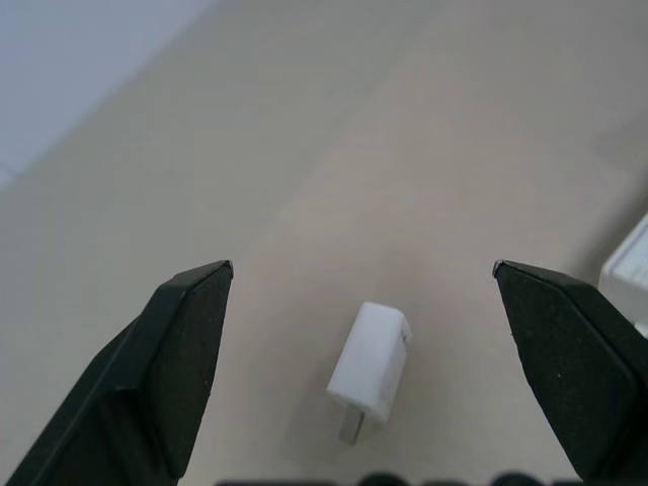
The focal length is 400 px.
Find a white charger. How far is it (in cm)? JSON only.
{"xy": [372, 362], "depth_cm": 17.3}
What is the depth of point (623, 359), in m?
0.06
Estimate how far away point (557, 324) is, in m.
0.08
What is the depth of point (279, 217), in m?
0.29
